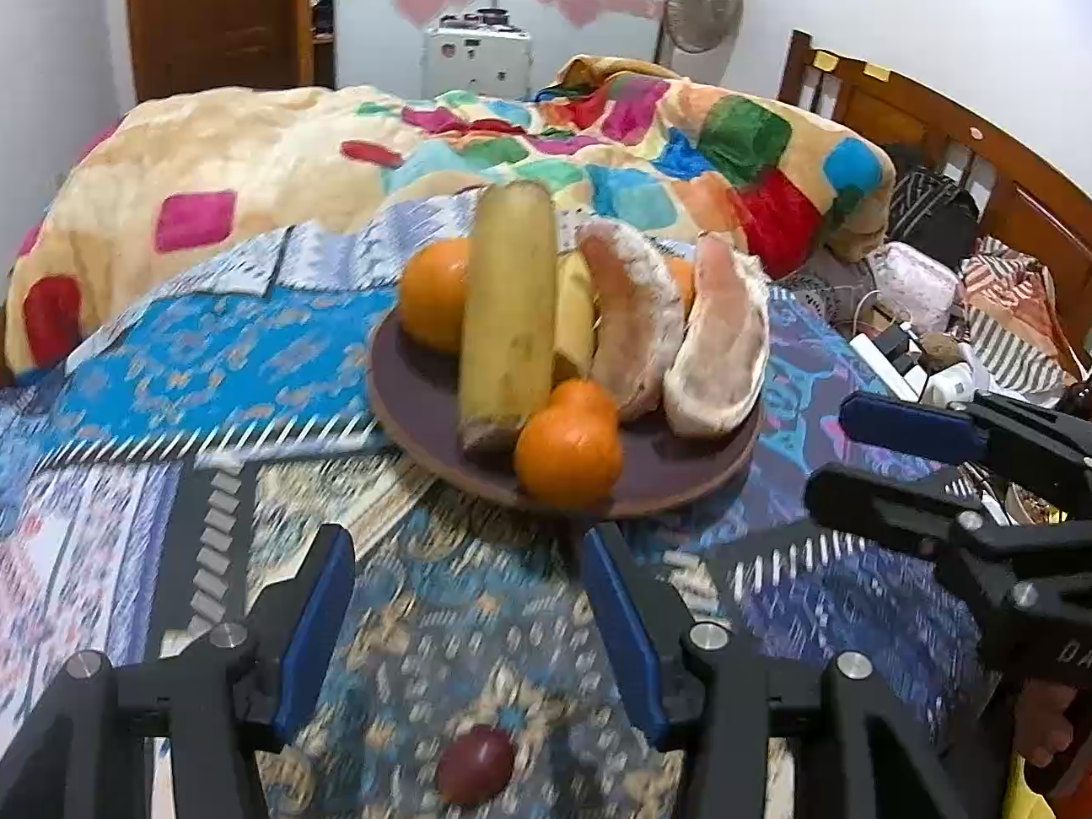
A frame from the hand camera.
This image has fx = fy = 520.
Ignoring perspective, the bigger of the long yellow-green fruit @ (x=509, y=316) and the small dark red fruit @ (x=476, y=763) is the long yellow-green fruit.
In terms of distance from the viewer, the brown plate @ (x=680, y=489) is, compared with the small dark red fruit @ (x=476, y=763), farther.
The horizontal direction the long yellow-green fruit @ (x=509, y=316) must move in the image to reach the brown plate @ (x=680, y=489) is right.
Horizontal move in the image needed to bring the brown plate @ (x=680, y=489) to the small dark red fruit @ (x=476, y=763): left.
